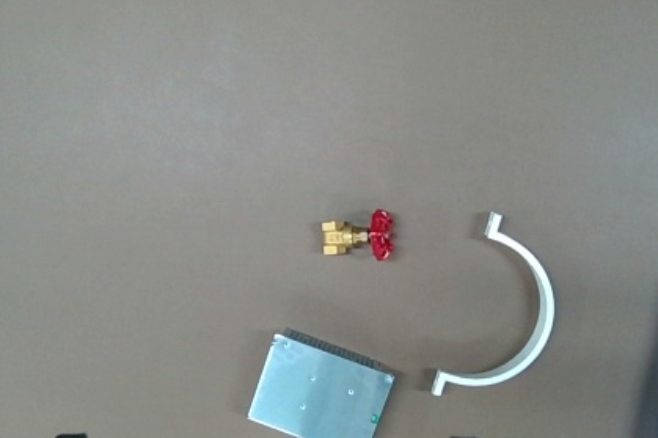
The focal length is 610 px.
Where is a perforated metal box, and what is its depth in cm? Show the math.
Pixel: (321, 391)
Edge pixels: (262, 371), (380, 415)
Size in pixels = √((380 − 262)² + (415 − 371)²) = 126 px
True size ≈ 12.9 cm
Distance = focal length × true size ÷ size in pixels = 610 × 12.9 ÷ 126 = 62.5 cm
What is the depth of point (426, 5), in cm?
62.0
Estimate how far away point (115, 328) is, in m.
0.69
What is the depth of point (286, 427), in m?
0.64
